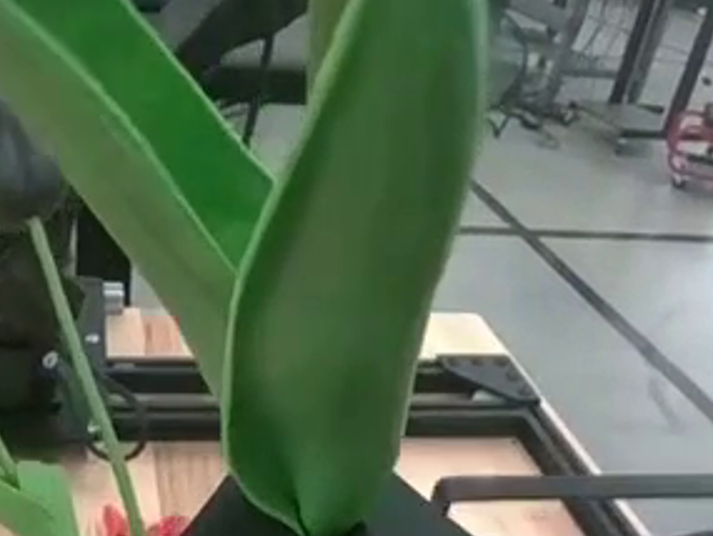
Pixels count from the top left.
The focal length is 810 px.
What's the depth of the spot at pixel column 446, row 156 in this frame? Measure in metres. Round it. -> 0.08m.
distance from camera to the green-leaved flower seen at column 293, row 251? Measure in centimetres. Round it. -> 8cm.
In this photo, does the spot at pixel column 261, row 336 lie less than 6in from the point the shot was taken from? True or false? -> True.
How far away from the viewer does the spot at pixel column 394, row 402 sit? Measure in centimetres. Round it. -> 9cm.
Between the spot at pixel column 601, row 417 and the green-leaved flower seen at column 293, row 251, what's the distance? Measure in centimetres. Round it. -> 234cm.
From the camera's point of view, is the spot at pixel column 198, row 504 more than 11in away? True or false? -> True.
